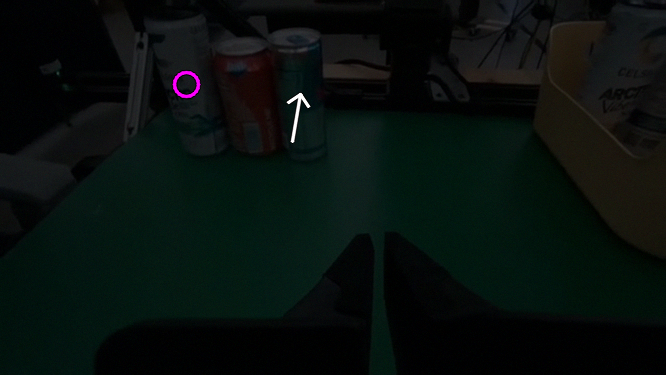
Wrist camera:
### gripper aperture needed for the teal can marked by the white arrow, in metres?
For the teal can marked by the white arrow, the width is 0.045 m.

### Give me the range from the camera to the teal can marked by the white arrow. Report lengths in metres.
From the viewpoint of this photo, the teal can marked by the white arrow is 0.341 m away.

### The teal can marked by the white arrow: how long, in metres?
The overall length of the teal can marked by the white arrow works out to 0.140 m.

